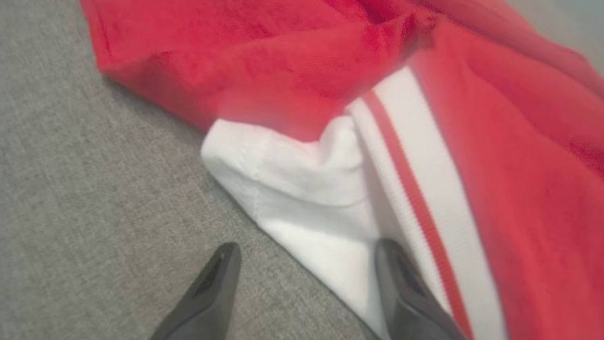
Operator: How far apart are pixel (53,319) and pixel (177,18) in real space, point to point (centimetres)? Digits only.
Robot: 10.1
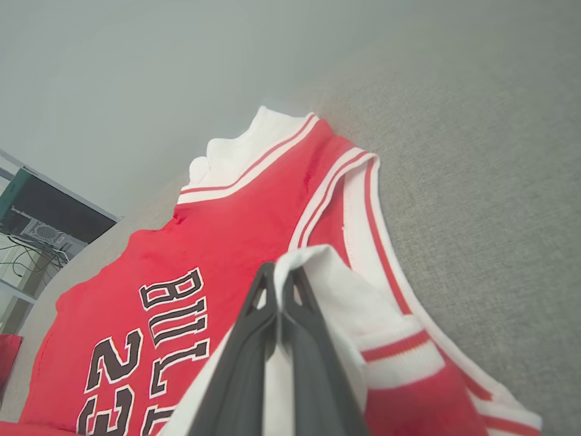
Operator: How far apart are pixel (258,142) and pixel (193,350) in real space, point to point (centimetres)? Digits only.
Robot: 19.0
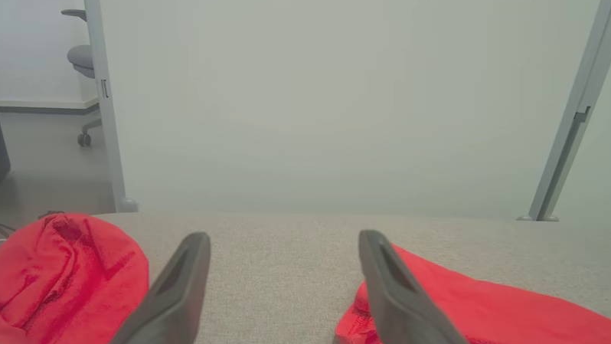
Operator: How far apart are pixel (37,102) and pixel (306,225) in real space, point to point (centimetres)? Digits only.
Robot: 296.9
